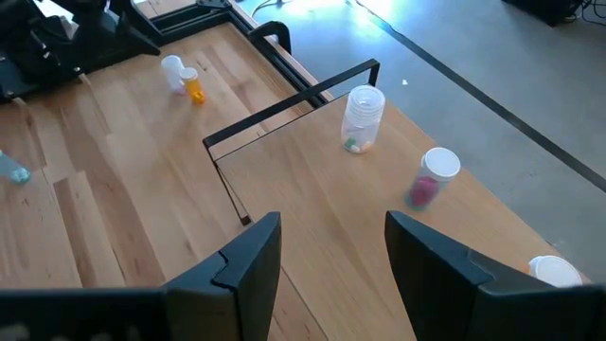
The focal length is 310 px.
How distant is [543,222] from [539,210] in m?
0.06

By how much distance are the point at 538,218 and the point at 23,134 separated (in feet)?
5.72

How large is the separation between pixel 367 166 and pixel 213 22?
0.54 metres

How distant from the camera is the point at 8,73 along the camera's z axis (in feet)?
1.76

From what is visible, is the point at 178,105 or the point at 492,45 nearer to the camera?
the point at 178,105

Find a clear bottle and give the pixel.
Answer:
(362, 117)

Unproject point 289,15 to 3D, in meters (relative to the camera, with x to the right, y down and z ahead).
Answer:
(-0.142, -1.095, 2.167)

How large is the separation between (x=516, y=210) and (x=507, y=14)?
63.27 inches

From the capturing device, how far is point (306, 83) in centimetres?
55.0

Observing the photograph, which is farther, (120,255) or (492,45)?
(492,45)

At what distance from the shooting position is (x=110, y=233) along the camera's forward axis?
1.350 feet

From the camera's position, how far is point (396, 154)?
1.010 ft

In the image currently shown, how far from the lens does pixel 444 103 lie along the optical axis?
5.644ft

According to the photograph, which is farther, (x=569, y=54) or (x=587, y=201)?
(x=569, y=54)

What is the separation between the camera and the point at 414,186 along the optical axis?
0.26 meters

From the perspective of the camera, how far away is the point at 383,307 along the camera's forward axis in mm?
232

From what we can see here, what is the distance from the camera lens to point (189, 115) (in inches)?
20.70

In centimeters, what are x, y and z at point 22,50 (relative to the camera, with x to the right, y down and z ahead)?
(-47.9, -19.9, 50.8)
